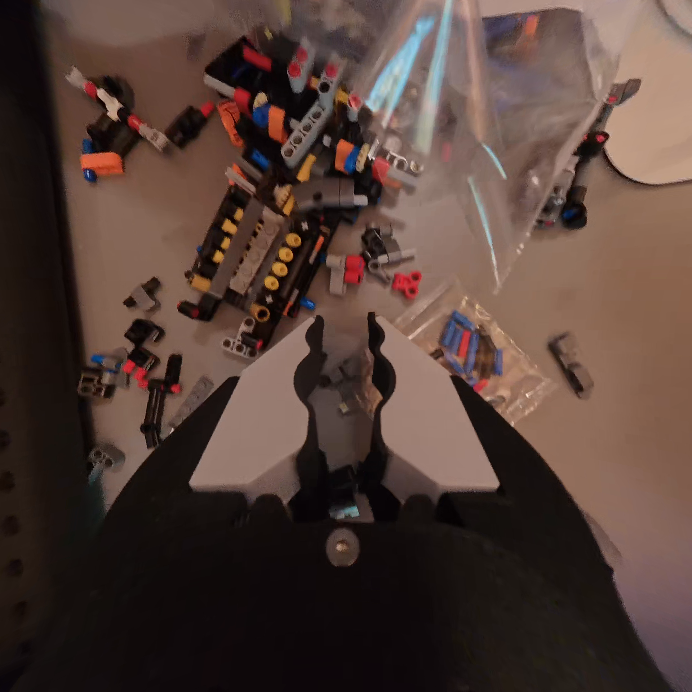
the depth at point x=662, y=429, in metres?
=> approx. 0.167 metres
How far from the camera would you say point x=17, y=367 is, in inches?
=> approx. 6.0 inches
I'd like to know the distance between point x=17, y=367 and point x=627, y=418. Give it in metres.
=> approx. 0.338 metres
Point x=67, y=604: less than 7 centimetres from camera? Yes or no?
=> no
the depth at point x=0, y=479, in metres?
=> approx. 0.151 metres
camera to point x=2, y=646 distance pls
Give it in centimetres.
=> approx. 14.8 centimetres
